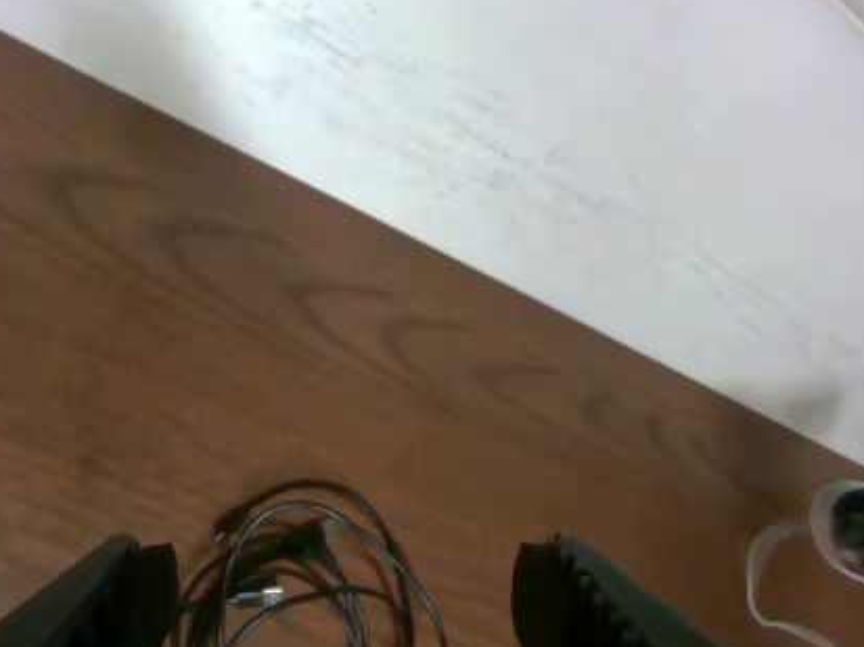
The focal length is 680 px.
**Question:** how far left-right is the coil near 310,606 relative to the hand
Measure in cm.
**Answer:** Left: 2.7 centimeters.

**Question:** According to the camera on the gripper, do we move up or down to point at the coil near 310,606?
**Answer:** Down.

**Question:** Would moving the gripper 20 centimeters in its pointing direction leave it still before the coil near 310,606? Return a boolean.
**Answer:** True

